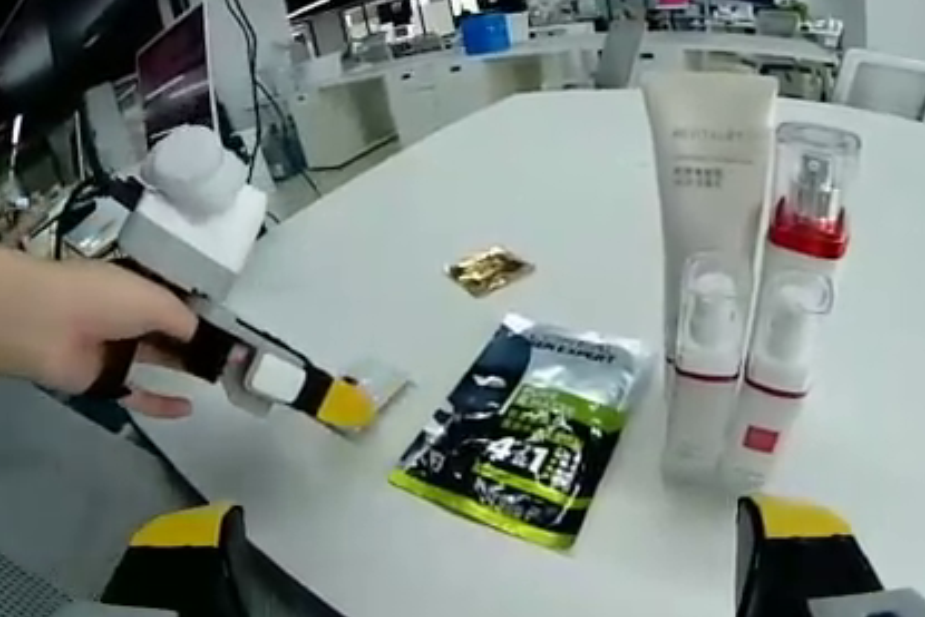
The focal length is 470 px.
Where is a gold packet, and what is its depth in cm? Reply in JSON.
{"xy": [491, 268], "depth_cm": 43.1}
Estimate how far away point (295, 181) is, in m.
3.514
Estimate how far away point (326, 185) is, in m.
3.217
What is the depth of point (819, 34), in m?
2.827
